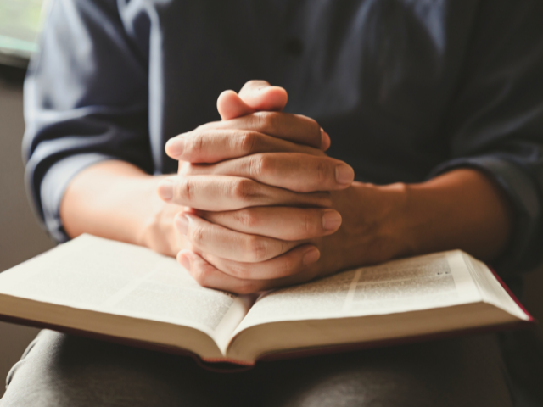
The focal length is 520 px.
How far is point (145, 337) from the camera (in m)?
0.245
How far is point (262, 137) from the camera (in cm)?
28.7
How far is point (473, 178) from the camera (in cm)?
37.4
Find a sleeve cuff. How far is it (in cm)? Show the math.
Location: (521, 205)
Edges: (484, 156), (536, 264)
Apparent size = sqrt((536 - 484)^2 + (264 - 156)^2) = 120 px
Physical size ≈ 8.5 cm
Distance = focal length * physical size / apparent size = 520 * 8.5 / 120 = 36.8 cm
